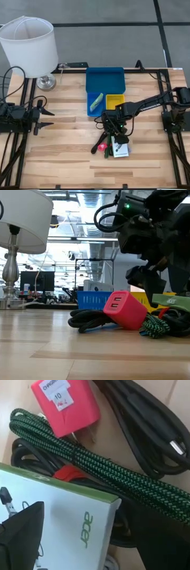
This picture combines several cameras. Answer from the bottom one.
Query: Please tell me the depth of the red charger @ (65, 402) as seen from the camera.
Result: 115 mm
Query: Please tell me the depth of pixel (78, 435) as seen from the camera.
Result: 150 mm
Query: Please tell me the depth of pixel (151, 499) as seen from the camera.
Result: 123 mm
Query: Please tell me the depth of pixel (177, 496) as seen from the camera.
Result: 118 mm
